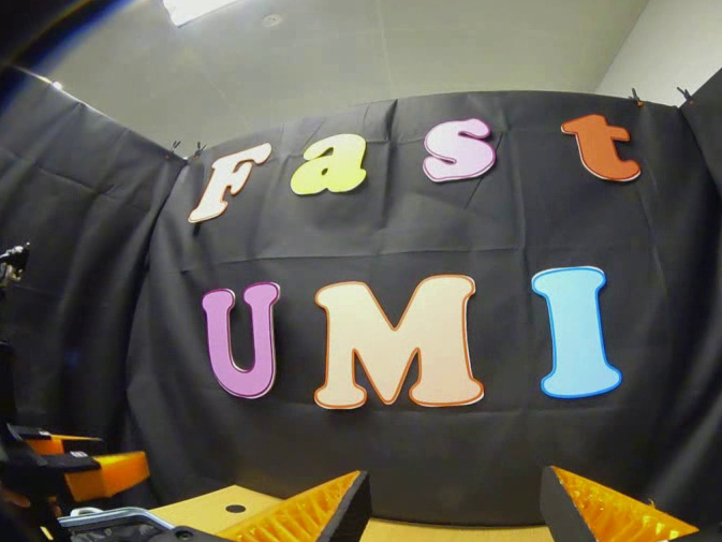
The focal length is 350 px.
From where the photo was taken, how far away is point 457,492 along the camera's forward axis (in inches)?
22.18

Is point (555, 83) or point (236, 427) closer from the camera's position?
point (236, 427)

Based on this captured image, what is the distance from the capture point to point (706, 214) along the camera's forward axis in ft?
1.756

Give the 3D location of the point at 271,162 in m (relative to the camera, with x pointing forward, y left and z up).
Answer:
(1.078, 0.314, 0.409)

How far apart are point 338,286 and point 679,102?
1.364 metres

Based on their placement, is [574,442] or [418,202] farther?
[418,202]

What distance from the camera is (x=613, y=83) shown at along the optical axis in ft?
4.627

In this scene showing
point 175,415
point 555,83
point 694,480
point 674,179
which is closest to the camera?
point 694,480

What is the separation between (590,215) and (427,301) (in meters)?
0.454

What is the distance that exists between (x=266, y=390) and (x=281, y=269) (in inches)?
13.02

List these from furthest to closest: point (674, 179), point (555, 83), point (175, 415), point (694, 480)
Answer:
point (555, 83) → point (175, 415) → point (674, 179) → point (694, 480)

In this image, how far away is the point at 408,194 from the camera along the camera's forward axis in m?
0.865

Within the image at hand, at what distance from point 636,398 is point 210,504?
1082 millimetres

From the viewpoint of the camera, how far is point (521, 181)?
2.514 feet

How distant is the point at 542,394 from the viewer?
0.569 m

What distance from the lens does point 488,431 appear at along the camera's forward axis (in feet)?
1.908

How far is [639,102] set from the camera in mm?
728

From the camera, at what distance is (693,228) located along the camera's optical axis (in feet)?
1.778

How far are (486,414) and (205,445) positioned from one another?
0.786 m

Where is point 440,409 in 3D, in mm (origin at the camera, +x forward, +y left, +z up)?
(633, -152, -319)

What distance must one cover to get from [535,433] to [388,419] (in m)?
0.312

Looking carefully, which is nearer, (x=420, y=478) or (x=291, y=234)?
(x=420, y=478)

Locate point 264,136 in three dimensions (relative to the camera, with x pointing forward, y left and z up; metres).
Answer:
(1.178, 0.393, 0.570)
